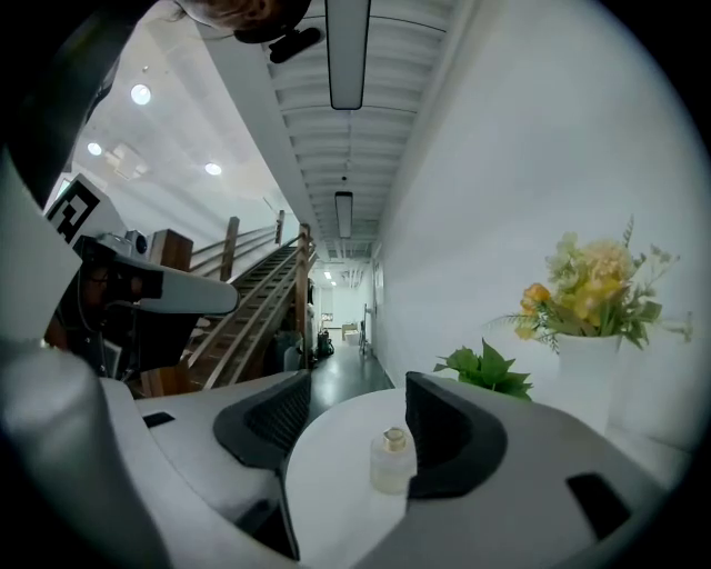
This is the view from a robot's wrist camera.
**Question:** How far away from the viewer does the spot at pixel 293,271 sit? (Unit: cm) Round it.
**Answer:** Approx. 225 centimetres

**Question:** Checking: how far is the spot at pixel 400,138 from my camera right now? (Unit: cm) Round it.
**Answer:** Approx. 133 centimetres

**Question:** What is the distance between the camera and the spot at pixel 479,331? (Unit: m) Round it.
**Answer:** Approx. 0.61 metres

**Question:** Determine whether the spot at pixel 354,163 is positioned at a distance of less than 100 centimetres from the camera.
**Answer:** No

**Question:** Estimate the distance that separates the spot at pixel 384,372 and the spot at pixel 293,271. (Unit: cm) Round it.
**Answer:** Approx. 207 centimetres

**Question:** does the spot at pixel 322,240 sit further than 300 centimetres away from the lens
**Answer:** Yes

